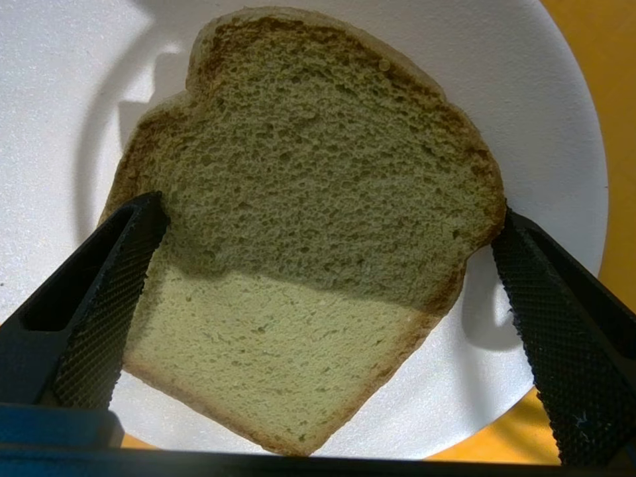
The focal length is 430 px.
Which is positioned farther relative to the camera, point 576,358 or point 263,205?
point 263,205

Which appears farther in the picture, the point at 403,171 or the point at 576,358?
the point at 403,171

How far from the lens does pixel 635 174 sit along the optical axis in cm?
13.2

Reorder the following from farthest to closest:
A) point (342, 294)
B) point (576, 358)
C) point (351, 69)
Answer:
point (342, 294) > point (351, 69) > point (576, 358)

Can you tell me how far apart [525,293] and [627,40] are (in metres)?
0.076

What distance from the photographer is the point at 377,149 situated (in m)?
0.112

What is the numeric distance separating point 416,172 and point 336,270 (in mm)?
36

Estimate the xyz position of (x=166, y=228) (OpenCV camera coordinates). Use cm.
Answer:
(-4.6, -0.3, 12.5)

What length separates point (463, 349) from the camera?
151 mm

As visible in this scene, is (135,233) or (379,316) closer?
(135,233)

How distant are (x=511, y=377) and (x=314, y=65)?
0.120m

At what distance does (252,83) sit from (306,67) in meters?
0.014

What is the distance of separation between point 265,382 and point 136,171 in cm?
8.1

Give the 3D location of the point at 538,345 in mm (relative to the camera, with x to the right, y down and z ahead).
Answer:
(47, 23, 96)

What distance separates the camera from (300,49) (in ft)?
0.338

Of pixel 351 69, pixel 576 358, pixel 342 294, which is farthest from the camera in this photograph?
pixel 342 294

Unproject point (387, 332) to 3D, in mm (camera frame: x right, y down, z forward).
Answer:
(21, 29, 134)

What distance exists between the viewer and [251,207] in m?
0.121

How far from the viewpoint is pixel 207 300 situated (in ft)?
0.441

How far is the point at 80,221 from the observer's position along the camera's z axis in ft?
0.483

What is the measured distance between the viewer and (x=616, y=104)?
12.5 centimetres

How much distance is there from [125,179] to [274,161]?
43 mm

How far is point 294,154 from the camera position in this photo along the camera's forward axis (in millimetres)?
114
